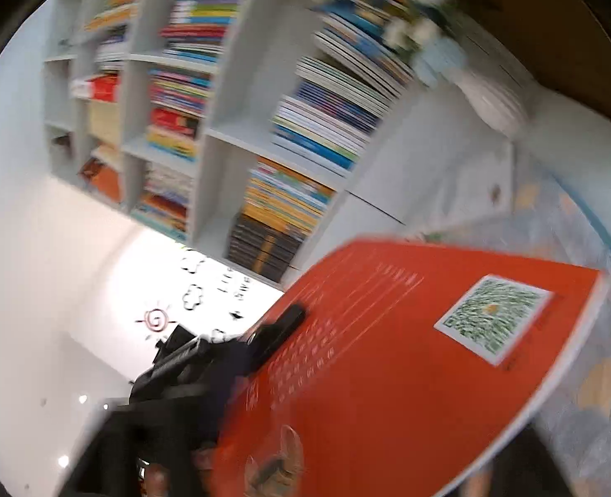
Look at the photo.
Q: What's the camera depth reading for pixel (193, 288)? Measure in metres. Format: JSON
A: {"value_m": 1.941}
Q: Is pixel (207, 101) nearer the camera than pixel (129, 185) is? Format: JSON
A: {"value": true}
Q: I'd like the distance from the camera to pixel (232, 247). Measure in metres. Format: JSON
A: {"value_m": 0.846}
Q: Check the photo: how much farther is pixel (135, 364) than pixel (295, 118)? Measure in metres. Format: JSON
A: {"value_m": 0.852}
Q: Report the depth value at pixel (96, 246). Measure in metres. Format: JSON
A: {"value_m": 1.707}
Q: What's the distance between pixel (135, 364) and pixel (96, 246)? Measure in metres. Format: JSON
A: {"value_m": 1.107}
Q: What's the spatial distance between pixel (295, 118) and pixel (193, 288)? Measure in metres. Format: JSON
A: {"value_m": 1.775}
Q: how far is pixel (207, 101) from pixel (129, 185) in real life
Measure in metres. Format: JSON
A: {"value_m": 0.513}
